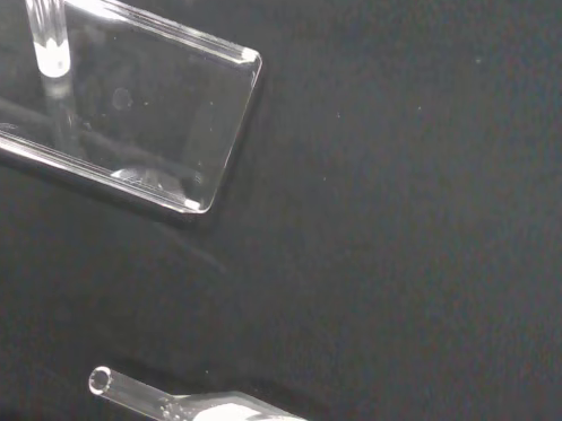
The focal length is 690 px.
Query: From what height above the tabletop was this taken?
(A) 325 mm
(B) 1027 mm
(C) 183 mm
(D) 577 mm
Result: A
